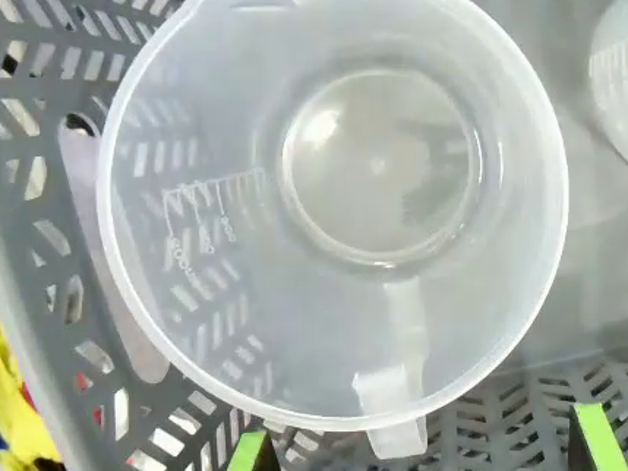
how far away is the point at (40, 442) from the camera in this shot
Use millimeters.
1134 millimeters.
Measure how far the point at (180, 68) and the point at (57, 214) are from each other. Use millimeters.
53 millimeters.
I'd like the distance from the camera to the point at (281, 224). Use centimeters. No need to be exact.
21 centimeters.
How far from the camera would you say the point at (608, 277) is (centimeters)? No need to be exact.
19 centimeters.
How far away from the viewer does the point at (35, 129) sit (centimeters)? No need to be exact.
13 centimeters.
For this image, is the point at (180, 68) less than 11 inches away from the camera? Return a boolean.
True
